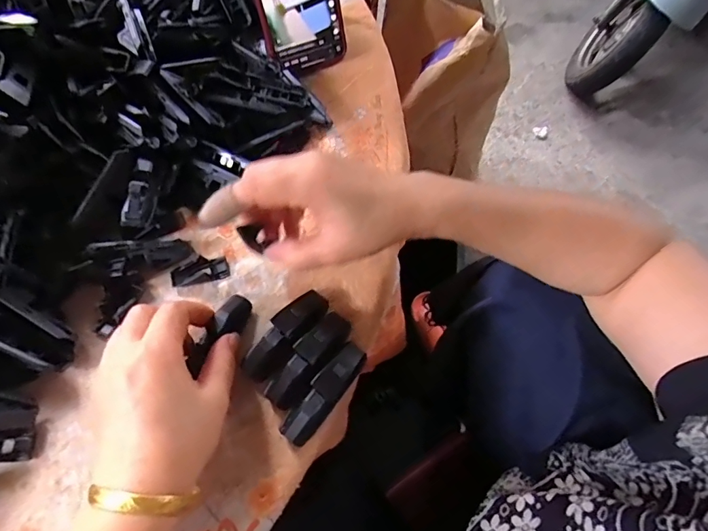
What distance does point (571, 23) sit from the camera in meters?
1.17

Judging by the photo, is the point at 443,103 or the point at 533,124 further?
the point at 533,124

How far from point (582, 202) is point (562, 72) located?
340 millimetres

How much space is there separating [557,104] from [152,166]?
116.8cm

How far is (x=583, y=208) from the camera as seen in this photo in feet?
3.71

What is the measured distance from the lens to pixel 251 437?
0.28 m

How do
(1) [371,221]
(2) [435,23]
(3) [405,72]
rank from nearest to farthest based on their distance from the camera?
1. (1) [371,221]
2. (2) [435,23]
3. (3) [405,72]

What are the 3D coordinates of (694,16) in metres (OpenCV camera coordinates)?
(0.569, -0.416, 0.721)

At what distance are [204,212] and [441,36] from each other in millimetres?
609

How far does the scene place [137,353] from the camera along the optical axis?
0.24 meters

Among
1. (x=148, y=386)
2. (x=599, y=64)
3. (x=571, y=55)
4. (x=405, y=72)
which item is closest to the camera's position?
(x=148, y=386)

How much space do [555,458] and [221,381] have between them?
11.25 inches

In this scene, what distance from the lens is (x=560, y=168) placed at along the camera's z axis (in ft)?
3.83

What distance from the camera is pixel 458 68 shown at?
675mm

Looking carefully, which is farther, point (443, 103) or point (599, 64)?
point (599, 64)

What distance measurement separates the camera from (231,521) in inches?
10.25

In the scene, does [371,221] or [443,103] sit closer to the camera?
[371,221]

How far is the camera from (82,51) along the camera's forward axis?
33.3 cm

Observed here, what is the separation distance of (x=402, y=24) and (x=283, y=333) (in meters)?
0.66

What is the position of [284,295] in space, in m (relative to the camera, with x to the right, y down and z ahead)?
(-0.052, 0.022, 0.325)

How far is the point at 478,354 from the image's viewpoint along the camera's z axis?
1.428ft

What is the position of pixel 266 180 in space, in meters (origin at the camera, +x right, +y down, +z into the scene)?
(-0.052, -0.051, 0.259)

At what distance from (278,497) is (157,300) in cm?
16.2
